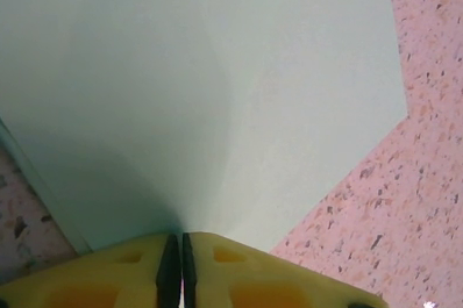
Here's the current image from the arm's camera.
Q: How far am I from the paper near (173, 29), measured at the fingertips in cm? Tell me briefly.
A: It measures 4.6 cm.
